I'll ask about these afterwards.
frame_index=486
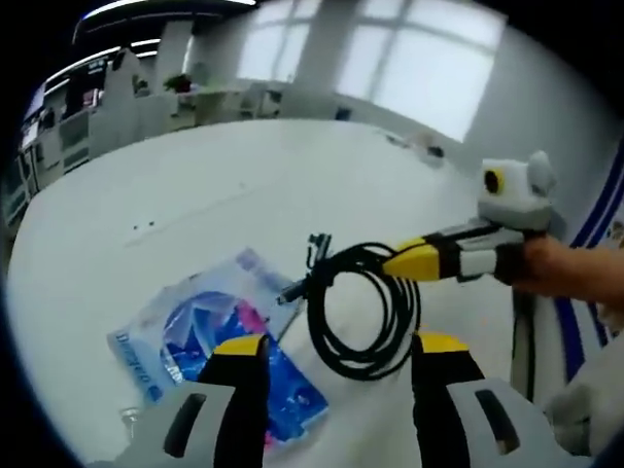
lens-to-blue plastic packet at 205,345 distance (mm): 148
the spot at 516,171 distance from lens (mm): 125
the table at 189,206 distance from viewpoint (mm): 353
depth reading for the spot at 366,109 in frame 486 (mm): 2169
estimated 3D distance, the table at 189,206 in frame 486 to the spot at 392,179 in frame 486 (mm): 590
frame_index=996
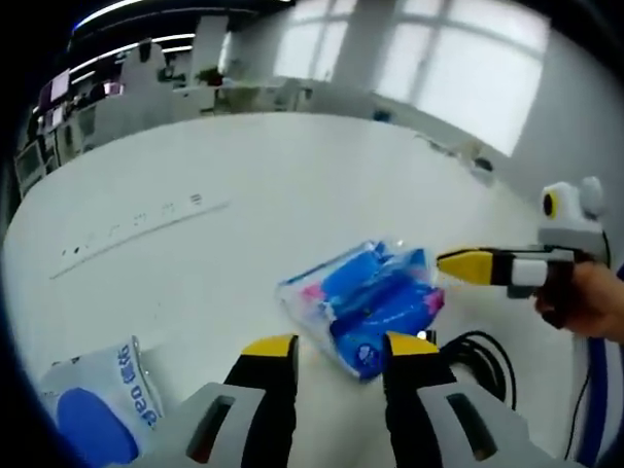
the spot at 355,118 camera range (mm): 1060
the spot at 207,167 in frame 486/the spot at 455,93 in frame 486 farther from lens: spot at 455,93 in frame 486
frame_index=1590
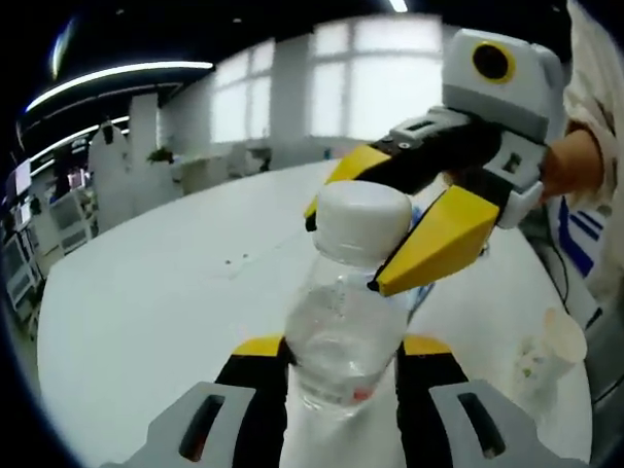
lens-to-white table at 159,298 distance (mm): 264
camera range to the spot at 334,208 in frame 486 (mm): 440
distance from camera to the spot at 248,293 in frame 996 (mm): 179
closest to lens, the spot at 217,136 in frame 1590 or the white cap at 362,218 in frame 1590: white cap at 362,218 in frame 1590
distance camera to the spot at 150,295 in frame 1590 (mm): 268
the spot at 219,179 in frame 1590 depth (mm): 2777
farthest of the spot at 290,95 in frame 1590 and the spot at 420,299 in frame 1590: spot at 290,95 in frame 1590
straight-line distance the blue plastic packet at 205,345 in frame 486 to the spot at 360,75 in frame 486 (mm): 2758
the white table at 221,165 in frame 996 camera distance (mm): 358
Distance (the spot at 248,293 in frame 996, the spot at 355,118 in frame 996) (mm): 1149
